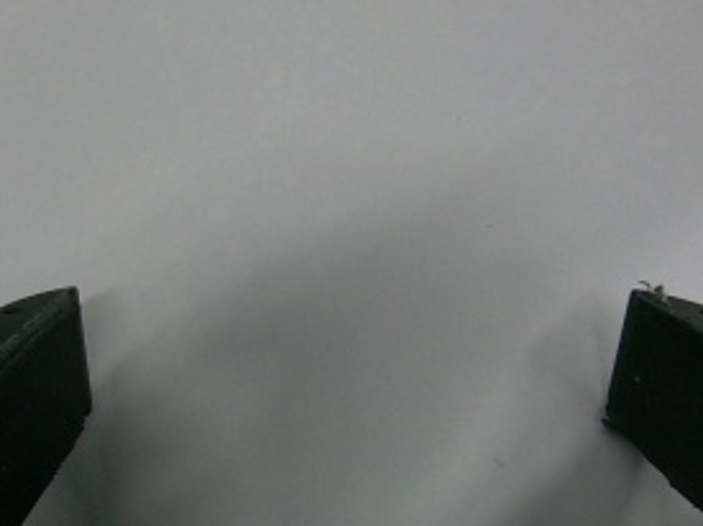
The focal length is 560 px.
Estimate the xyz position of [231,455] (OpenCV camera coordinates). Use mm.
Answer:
(-22, 35, 97)

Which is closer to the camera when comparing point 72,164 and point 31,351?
point 31,351

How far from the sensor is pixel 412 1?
0.503 ft

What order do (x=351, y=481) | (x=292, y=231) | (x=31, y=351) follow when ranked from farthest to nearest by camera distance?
(x=292, y=231) → (x=351, y=481) → (x=31, y=351)

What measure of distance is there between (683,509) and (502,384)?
0.114 feet

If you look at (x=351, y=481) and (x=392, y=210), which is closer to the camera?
(x=351, y=481)

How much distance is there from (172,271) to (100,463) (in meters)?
0.039

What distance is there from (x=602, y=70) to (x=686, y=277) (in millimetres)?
58

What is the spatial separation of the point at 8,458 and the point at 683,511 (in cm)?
10.5

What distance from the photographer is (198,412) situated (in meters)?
0.100

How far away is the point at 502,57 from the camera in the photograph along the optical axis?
0.146 m

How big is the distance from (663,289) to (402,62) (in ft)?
0.260

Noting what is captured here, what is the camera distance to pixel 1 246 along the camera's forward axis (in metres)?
0.111

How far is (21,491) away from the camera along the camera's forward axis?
0.066m

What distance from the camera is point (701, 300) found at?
0.119 m

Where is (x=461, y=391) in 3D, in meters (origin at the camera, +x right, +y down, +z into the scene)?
(0.020, 0.024, 0.106)

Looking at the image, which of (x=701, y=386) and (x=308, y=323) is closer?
(x=701, y=386)

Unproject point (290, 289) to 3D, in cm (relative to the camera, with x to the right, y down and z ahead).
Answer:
(-1.3, 0.5, 11.2)

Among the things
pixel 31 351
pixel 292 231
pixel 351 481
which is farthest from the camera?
pixel 292 231

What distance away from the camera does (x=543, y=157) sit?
0.132 m

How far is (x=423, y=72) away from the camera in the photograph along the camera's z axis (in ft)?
0.464

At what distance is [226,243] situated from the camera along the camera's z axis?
116mm

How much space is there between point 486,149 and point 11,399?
10.9 centimetres
